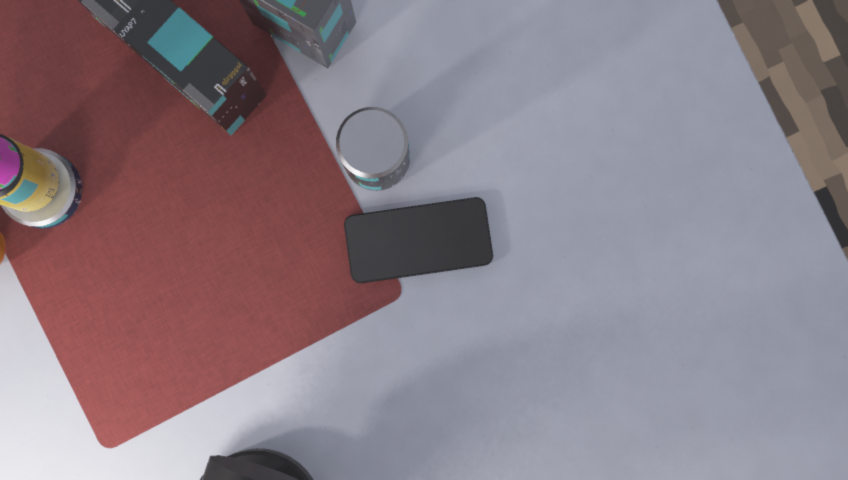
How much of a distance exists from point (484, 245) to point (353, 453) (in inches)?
10.53

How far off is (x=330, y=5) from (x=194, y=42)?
0.468 feet

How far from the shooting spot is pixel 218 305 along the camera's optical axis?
133.8 cm

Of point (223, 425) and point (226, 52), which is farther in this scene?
point (223, 425)

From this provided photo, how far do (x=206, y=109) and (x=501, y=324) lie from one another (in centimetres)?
39.4

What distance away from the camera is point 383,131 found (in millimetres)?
1242

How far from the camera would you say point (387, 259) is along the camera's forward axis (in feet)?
4.371

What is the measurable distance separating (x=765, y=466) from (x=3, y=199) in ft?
2.771

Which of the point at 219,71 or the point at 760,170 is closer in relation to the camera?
the point at 219,71

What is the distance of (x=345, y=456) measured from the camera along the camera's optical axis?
132.4cm

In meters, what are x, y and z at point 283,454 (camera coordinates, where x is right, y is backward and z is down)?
(-0.151, -1.313, 0.231)

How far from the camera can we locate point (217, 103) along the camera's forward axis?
4.004 ft

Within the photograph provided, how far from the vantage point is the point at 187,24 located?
122.1 centimetres

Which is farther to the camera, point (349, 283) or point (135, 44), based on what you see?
point (349, 283)

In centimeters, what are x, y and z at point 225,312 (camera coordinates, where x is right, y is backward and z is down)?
(-21.8, -133.7, 8.0)

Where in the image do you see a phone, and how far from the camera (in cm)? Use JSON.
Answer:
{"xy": [418, 240], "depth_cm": 133.4}

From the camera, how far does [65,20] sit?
4.483 ft

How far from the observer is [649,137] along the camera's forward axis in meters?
1.351
